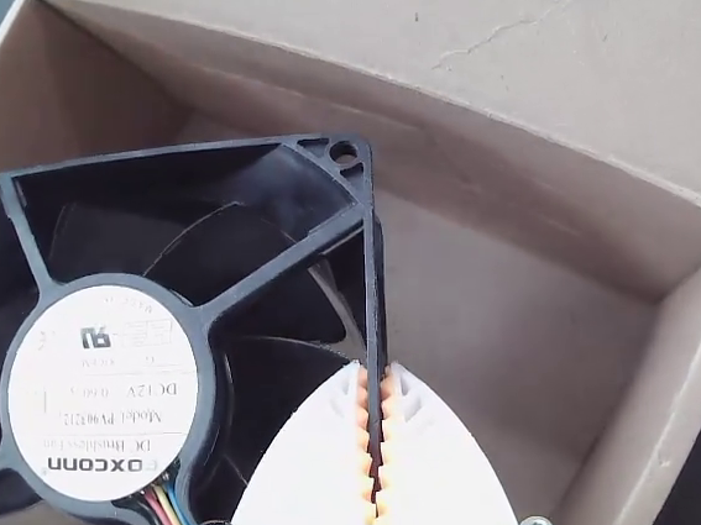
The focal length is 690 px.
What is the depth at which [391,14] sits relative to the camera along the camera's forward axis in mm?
112

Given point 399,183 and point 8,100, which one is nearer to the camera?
point 8,100

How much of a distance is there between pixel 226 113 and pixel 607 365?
0.136 metres

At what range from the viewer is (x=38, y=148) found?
0.176 meters

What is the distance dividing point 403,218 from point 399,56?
0.298 feet

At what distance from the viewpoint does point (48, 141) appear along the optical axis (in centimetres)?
17.8

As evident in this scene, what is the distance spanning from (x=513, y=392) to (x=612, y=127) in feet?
0.328

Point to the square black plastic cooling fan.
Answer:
[150, 329]

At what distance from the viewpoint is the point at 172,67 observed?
17.6cm

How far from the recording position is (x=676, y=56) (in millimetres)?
90

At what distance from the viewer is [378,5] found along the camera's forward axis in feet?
0.371

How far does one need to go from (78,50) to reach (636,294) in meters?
0.169

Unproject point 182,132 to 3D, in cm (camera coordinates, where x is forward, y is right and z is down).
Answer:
(22.8, -5.9, -4.5)

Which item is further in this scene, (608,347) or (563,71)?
(608,347)

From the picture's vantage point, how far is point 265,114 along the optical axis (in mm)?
183

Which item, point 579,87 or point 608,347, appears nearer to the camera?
point 579,87

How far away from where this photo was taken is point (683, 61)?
0.090 metres

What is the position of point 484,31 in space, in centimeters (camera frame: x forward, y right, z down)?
(10.6, 2.2, -3.9)
